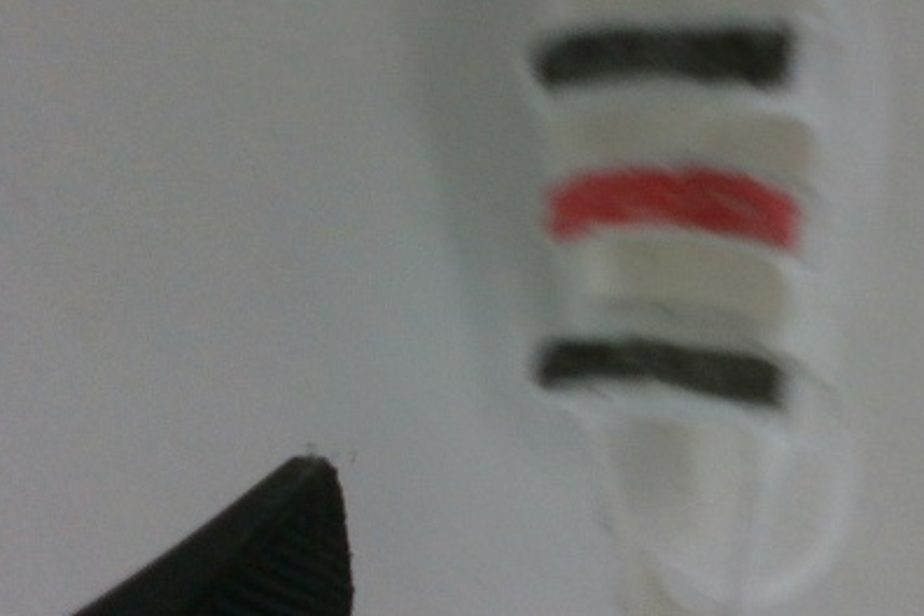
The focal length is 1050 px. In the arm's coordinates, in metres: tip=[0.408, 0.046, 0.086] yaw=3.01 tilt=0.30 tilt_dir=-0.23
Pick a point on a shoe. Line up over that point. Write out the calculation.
Shoe: pixel (673, 206)
Going straight down, the gripper lands at: (726, 408)
Offset right in the image ≈ -0.009 m
Offset up in the image ≈ 0.030 m
Image right, in the arm's axes = (cos(yaw), sin(yaw)) = (cos(3.01), sin(3.01)) = (-0.991, 0.131)
Image up, in the arm's axes = (-sin(yaw), cos(yaw)) = (-0.131, -0.991)
Move = offset right × image right + offset up × image up = -0.009 × (-0.991, 0.131) + 0.030 × (-0.131, -0.991) = (0.005, -0.031) m
New position = tip + move = (0.408, 0.046) + (0.005, -0.031) = (0.413, 0.015) m
Length of the move = √(0.005² + (-0.031)²) = 0.031 m
Lined up already (within 0.02 m)? 0.031 ≥ 0.02, so no
